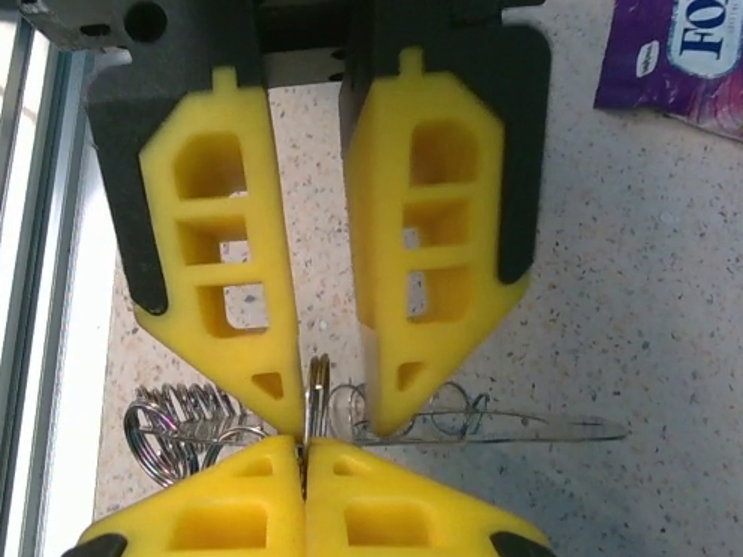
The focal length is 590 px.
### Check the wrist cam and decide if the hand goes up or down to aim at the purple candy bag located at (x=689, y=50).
up

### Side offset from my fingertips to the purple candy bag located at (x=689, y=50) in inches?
right: 8.2

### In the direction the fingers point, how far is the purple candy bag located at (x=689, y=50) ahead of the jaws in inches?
10.3

